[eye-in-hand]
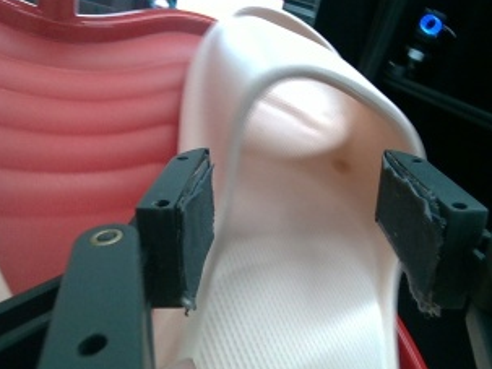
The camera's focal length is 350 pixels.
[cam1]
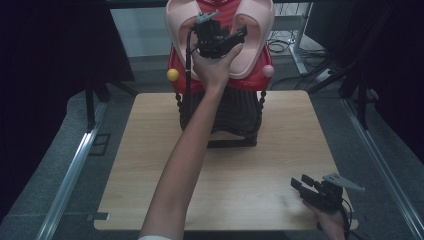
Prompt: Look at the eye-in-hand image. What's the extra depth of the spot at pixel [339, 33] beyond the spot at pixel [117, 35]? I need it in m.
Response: 1.123 m

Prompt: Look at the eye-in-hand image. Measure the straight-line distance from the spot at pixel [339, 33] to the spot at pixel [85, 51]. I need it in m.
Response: 1.322 m

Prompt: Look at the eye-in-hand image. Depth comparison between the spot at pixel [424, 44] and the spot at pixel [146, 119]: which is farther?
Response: the spot at pixel [424, 44]

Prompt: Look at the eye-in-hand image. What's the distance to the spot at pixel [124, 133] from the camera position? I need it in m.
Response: 0.178 m

